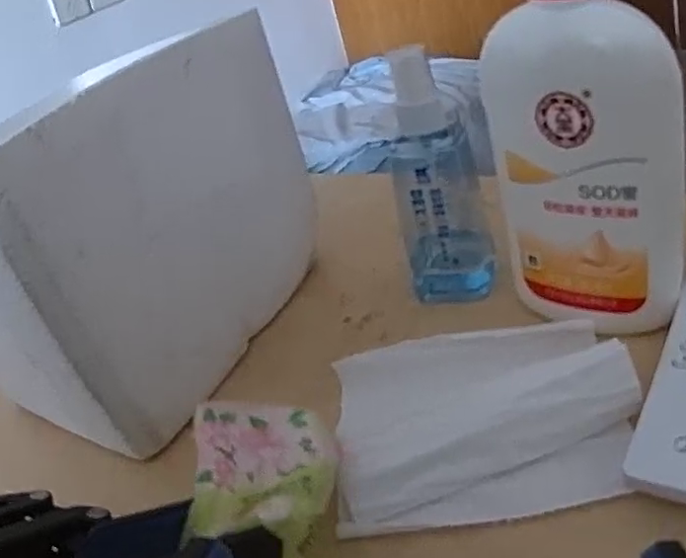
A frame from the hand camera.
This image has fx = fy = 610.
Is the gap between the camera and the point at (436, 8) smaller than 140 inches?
Yes
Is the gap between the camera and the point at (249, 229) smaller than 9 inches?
No
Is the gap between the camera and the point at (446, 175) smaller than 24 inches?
Yes
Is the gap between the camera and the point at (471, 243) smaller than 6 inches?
No
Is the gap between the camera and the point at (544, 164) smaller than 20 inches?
Yes
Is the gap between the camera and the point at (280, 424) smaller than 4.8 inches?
No
